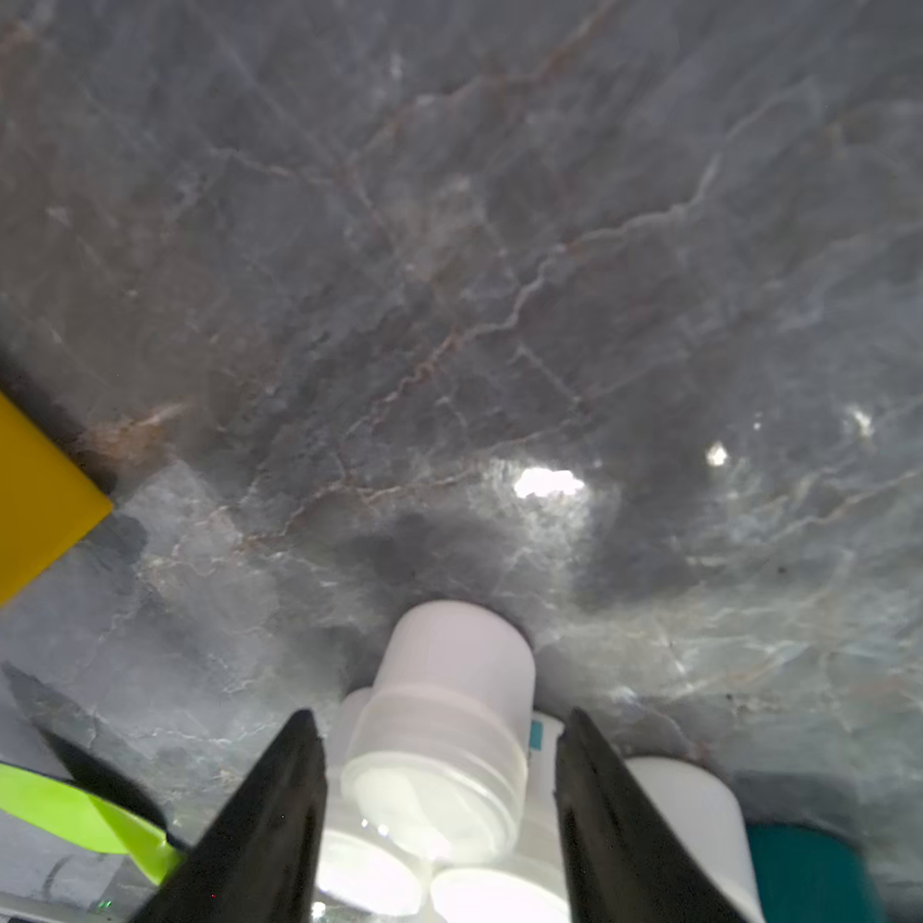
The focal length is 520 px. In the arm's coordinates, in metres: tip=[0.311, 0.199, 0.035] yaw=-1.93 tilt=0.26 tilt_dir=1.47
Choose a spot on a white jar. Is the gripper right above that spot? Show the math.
White jar: at (438, 758)
Going straight down, the gripper lands at: (434, 747)
Gap right in the image ≈ 0.002 m
Gap up in the image ≈ 0.006 m, ignoring height (the point only appears below the landing spot because of the viewpoint)
Image right, in the arm's axes = (cos(yaw), sin(yaw)) = (cos(-1.93), sin(-1.93)) = (-0.352, -0.936)
Image up, in the arm's axes = (-sin(yaw), cos(yaw)) = (0.936, -0.352)
Move = gap right × image right + gap up × image up = 0.002 × (-0.352, -0.936) + 0.006 × (0.936, -0.352) = (0.005, -0.004) m
Target = tip + move = (0.311, 0.199) + (0.005, -0.004) = (0.316, 0.195) m
Length of the move = √(0.005² + (-0.004)²) = 0.006 m
Lined up (within 0.02 m)? 0.006 < 0.02, so yes
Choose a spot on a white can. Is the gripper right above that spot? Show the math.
White can: at (694, 802)
Going straight down, the gripper lands at: (434, 747)
Gap right in the image ≈ 0.053 m
Gap up in the image ≈ -0.026 m
Image right, in the arm's axes = (cos(yaw), sin(yaw)) = (cos(-1.93), sin(-1.93)) = (-0.352, -0.936)
Image up, in the arm's axes = (-sin(yaw), cos(yaw)) = (0.936, -0.352)
Move = gap right × image right + gap up × image up = 0.053 × (-0.352, -0.936) + (-0.026) × (0.936, -0.352) = (-0.043, -0.040) m
Target = tip + move = (0.311, 0.199) + (-0.043, -0.040) = (0.268, 0.159) m
Length of the move = √((-0.043)² + (-0.040)²) = 0.059 m
Lined up (within 0.02 m)? 0.059 ≥ 0.02, so no
